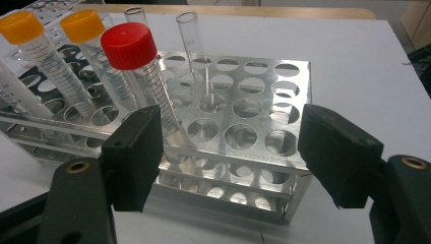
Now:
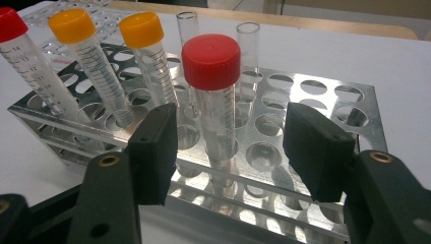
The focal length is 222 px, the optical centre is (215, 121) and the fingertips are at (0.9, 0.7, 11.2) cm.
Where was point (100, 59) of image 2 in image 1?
[52, 57]
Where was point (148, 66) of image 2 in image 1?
[95, 59]
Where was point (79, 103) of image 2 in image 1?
[41, 100]
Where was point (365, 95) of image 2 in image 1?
[301, 70]
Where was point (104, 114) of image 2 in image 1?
[64, 107]
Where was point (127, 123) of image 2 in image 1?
[88, 113]
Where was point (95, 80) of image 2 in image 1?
[51, 77]
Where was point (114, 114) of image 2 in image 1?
[75, 106]
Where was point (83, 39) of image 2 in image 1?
[31, 38]
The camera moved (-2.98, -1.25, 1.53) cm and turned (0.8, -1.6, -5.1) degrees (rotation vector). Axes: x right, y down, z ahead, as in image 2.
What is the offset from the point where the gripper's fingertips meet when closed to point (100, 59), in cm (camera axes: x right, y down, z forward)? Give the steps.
Same point in image 1: (52, 57)
Lens distortion: small
With the camera's turn undone = (52, 57) rotated by (-0.8, 1.6, 5.1) degrees = (68, 48)
Disparity in x = 68 - 100 = -32 px
Pixels from centre = 68 - 215 = -147 px
Depth = (focal length · move right - pixels from centre · move ahead) / disparity = (222 · (-2.98) - (-147) · 1.53) / (-32) = (-661.56 - (-224.91)) / (-32) = -436.65 / (-32) = 13.6 cm
Right of the camera = (x - centre x) · depth / focal length = (100 - 215) · 13.6 / 222 = -7.0 cm
Down from the camera = (y - centre y) · depth / focal length = (59 - 121) · 13.6 / 222 = -3.8 cm
From the fingertips = (right, down, depth) - fingertips = (-7.0, -3.8, 13.6) - (0.9, 0.7, 11.2) = (-7.9, -4.5, 2.4) cm
Is that point where the fingertips would close? no
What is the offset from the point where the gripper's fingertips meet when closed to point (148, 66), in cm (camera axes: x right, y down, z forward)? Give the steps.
Same point in image 1: (95, 59)
Lens distortion: small
With the camera's turn undone = (95, 59) rotated by (-0.8, 1.6, 5.1) degrees = (109, 53)
Disparity in x = 109 - 148 = -39 px
Pixels from centre = 109 - 215 = -106 px
Depth = (focal length · move right - pixels from centre · move ahead) / disparity = (222 · (-2.98) - (-106) · 1.53) / (-39) = (-661.56 - (-162.18)) / (-39) = -499.38 / (-39) = 12.8 cm
Right of the camera = (x - centre x) · depth / focal length = (148 - 215) · 12.8 / 222 = -3.9 cm
Down from the camera = (y - centre y) · depth / focal length = (66 - 121) · 12.8 / 222 = -3.2 cm
From the fingertips = (right, down, depth) - fingertips = (-3.9, -3.2, 12.8) - (0.9, 0.7, 11.2) = (-4.8, -3.9, 1.6) cm
Is that point where the fingertips would close? no
